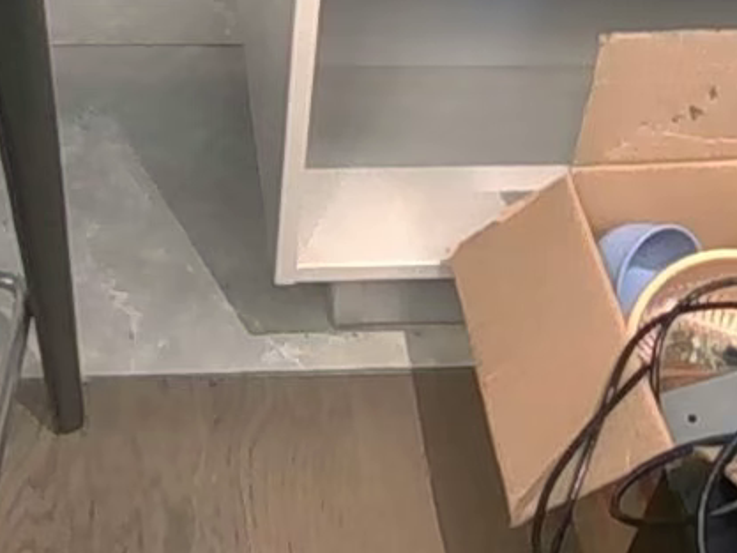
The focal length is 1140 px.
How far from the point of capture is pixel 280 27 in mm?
907

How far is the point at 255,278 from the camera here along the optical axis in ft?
3.730

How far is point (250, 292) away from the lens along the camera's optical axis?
111.8 centimetres

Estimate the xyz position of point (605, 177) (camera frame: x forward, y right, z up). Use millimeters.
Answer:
(960, 191, 81)

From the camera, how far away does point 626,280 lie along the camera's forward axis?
934mm

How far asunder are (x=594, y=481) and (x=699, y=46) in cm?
35.9

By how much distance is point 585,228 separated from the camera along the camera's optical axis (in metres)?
0.901

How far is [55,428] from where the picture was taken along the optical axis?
964mm

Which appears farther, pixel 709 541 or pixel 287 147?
pixel 287 147

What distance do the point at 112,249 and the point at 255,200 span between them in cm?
17.2

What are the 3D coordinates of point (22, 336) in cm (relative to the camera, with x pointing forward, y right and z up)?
(93.6, -29.5, -5.1)

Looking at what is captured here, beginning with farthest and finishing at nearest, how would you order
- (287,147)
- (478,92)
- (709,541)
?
1. (478,92)
2. (287,147)
3. (709,541)

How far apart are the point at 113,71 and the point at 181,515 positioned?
0.667 meters

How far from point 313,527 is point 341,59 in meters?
0.542

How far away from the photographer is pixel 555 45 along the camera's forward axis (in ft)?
4.145

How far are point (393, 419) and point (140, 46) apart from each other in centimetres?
67.0

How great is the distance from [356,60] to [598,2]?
264 mm

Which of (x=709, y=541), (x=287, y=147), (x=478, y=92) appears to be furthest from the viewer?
(x=478, y=92)

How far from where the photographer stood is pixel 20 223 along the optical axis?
33.02 inches

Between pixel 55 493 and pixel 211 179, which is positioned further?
pixel 211 179

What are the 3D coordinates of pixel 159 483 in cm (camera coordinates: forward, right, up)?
(93.9, -17.7, -17.4)

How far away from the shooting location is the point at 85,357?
103.0cm
